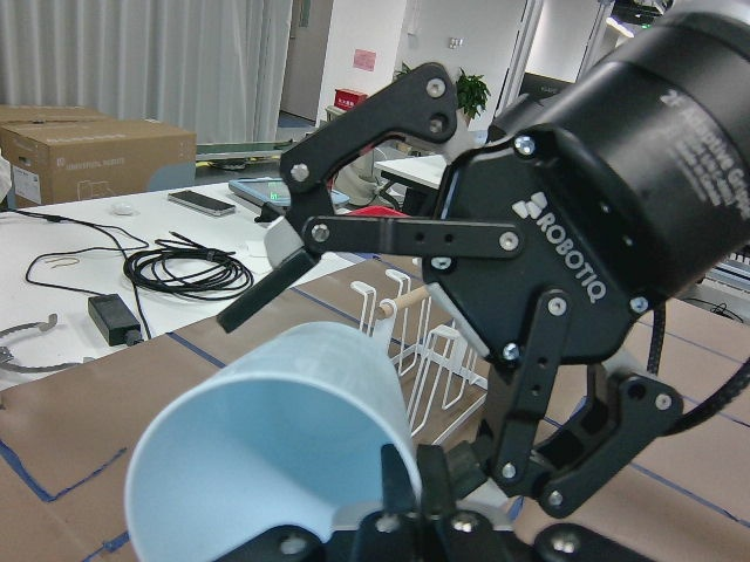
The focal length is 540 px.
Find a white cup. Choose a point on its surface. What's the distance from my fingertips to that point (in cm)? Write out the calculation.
Where the fingertips would meet: pixel (420, 478), depth ≈ 16.0 cm
White cup: pixel (272, 444), depth ≈ 20.3 cm
Forward = object depth - fingertip depth = 20.3 - 16.0 = 4.3 cm
Right of the fingertips ≈ -5.2 cm
Down from the fingertips ≈ 0.3 cm
Total distance = √(forward² + right² + down²) = √(4.3² + (-5.2)² + 0.3²) = 6.8 cm
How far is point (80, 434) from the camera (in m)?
0.533
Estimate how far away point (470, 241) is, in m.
0.164
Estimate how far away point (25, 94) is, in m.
3.120
